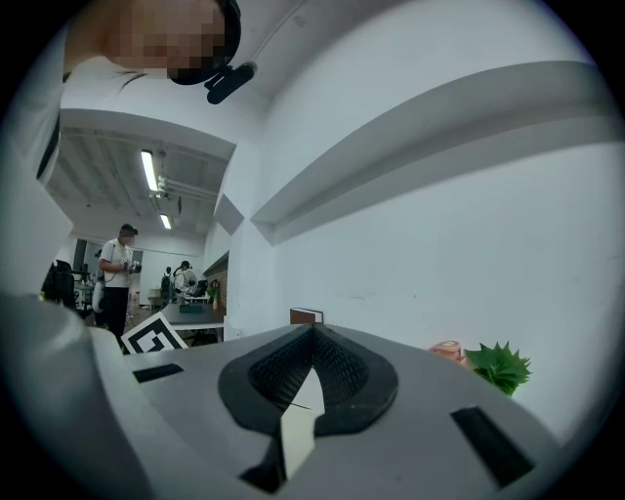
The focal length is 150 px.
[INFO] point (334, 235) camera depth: 545 millimeters
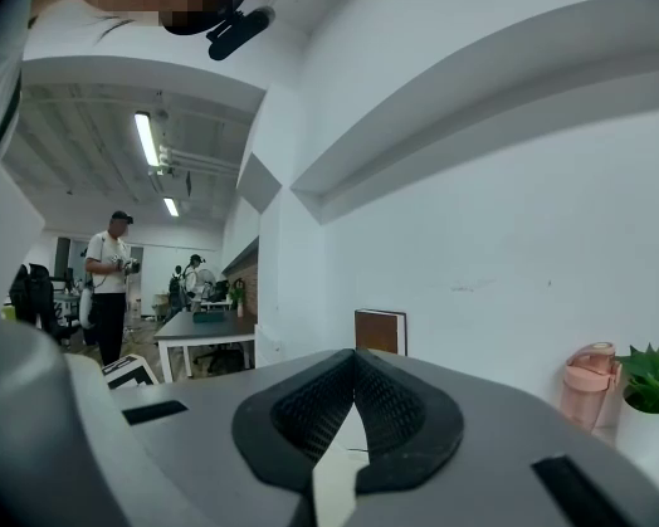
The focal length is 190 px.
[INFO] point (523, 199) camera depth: 237 millimeters
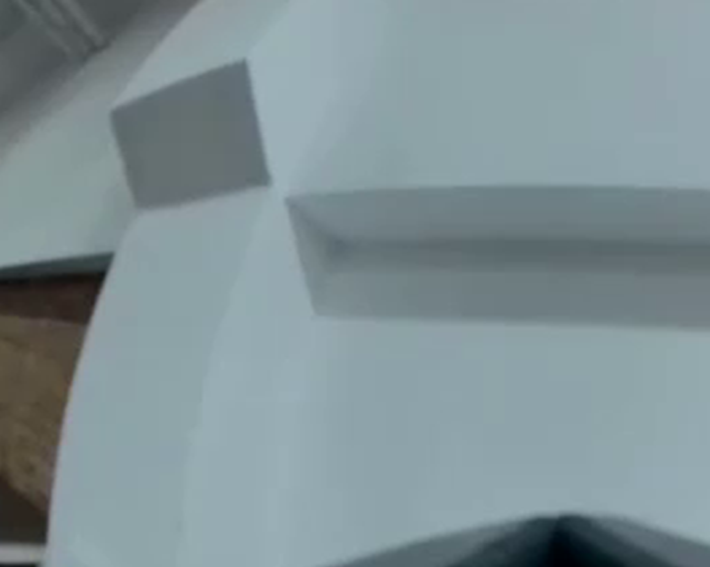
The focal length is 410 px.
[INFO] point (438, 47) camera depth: 743 millimeters
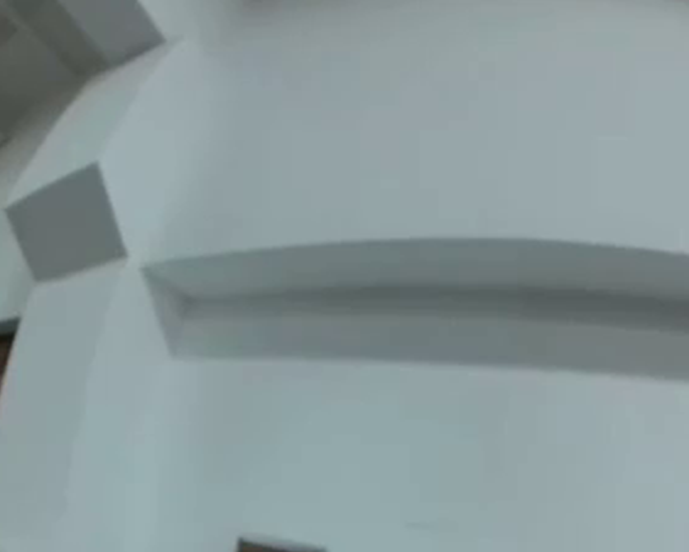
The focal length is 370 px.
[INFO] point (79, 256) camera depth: 773 millimeters
